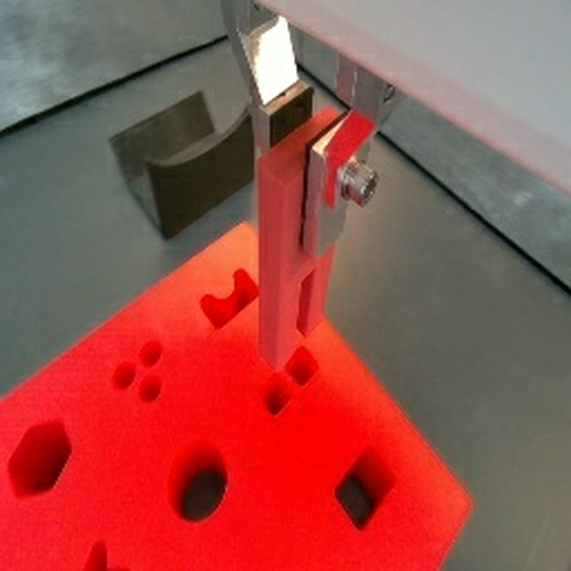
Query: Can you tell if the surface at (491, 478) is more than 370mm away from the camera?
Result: no
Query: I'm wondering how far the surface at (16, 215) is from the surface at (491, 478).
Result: 479mm
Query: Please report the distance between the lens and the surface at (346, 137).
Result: 107mm
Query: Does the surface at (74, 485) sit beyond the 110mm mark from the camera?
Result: yes
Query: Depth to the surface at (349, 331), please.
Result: 320mm
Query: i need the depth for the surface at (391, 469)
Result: 216mm
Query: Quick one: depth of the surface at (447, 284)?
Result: 351mm
